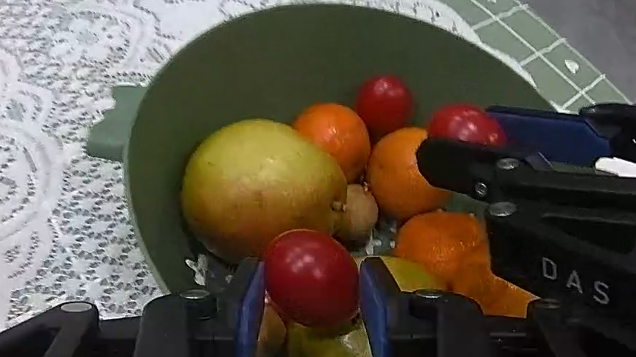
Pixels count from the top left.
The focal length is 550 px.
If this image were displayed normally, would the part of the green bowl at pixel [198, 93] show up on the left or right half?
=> left
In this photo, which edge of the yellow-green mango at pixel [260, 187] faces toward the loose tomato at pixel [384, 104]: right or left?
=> right
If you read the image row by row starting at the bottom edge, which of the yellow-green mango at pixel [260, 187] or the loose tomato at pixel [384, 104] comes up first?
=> the yellow-green mango
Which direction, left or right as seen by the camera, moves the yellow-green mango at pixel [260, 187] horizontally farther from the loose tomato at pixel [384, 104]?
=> left
